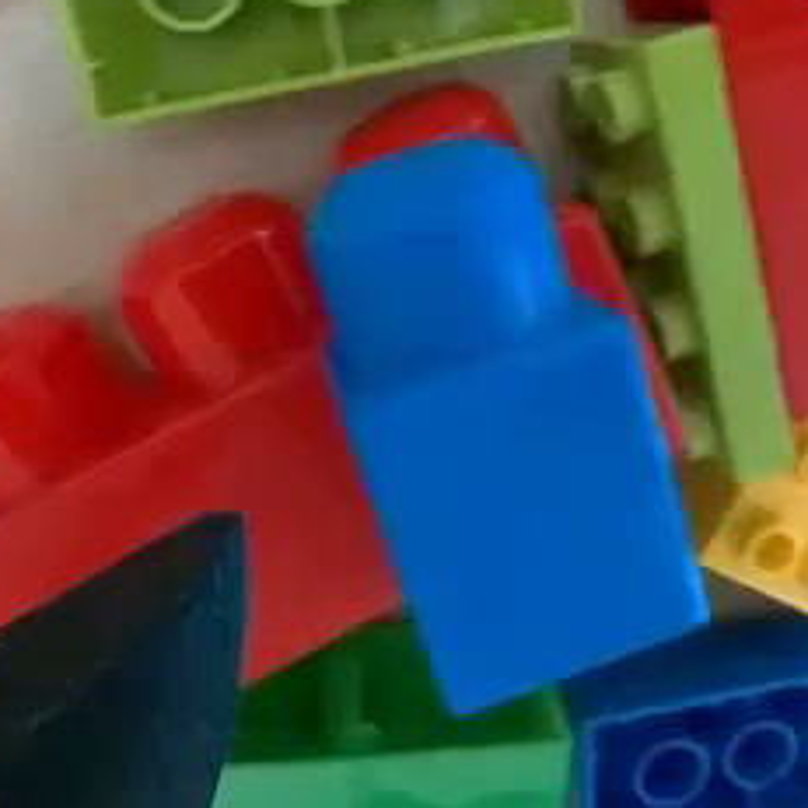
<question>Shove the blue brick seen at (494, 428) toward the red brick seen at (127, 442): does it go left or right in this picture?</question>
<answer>Left</answer>
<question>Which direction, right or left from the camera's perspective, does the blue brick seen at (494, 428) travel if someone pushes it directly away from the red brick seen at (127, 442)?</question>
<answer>Right</answer>
